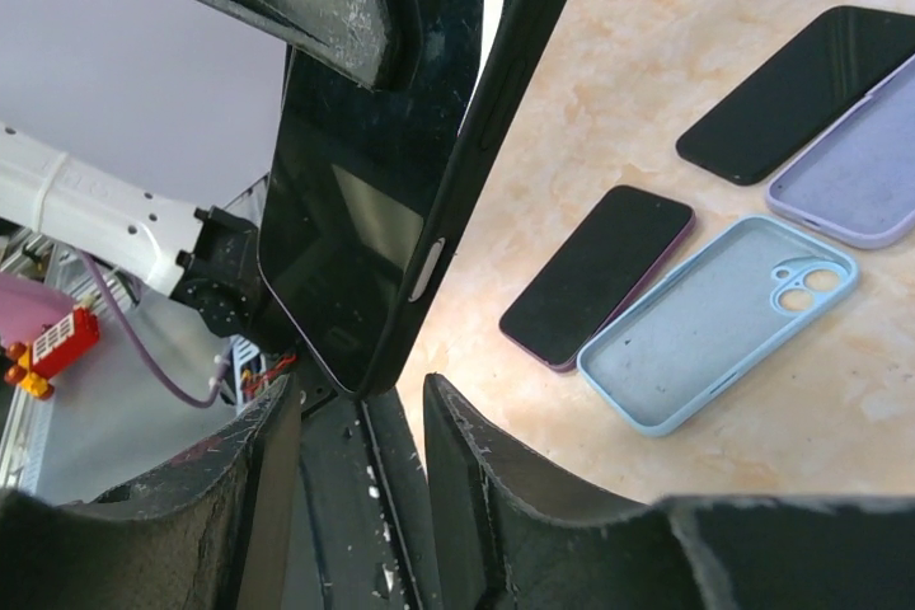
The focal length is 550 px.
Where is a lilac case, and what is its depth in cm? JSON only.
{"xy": [843, 191], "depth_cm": 32.9}
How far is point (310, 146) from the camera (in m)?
0.149
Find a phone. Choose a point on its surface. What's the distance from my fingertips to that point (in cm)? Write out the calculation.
Where the fingertips would meet: pixel (363, 384), depth ≈ 14.9 cm
Phone: pixel (633, 229), depth ≈ 39.2 cm
Ahead = object depth - fingertip depth = 39.2 - 14.9 = 24.3 cm
Right of the fingertips ≈ 18.7 cm
Down from the fingertips ≈ -7.7 cm
Distance = sqrt(ahead^2 + right^2 + down^2) = sqrt(24.3^2 + 18.7^2 + (-7.7)^2) = 31.6 cm
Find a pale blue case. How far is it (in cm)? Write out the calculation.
Location: (708, 323)
Edges: (608, 401), (814, 239)
Apparent span = sqrt((814 - 608)^2 + (401 - 239)^2) = 262 px
Physical span ≈ 15.3 cm
Distance from the camera = focal length * physical span / apparent span = 550 * 15.3 / 262 = 32.1 cm
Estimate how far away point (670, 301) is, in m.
0.355
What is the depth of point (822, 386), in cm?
28.9
